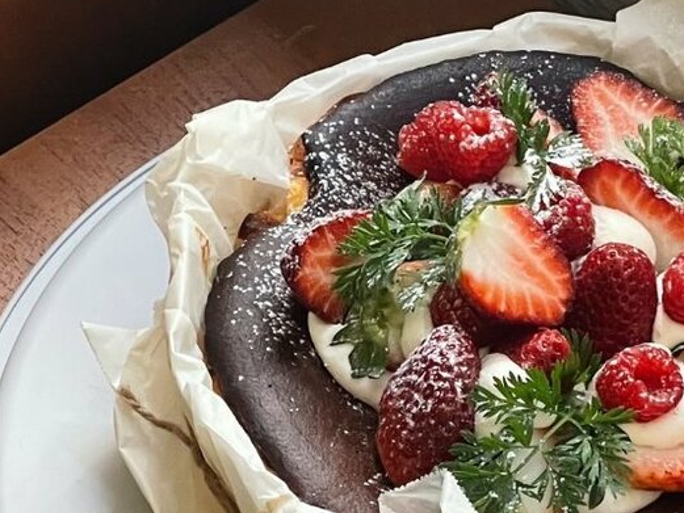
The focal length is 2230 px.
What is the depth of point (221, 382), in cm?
53.2
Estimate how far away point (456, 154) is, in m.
0.565
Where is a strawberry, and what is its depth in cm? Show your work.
Location: (427, 404)
Opposite edges: (393, 483), (461, 328)
Size in pixels = sqrt((461 - 393)**2 + (483 - 328)**2) = 169 px
Real size ~ 3.9 cm
Distance = focal length * real size / size in pixels = 2230 * 3.9 / 169 = 51.5 cm
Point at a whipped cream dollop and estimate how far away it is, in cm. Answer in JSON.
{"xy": [676, 419], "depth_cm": 52.1}
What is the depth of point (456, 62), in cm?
60.5
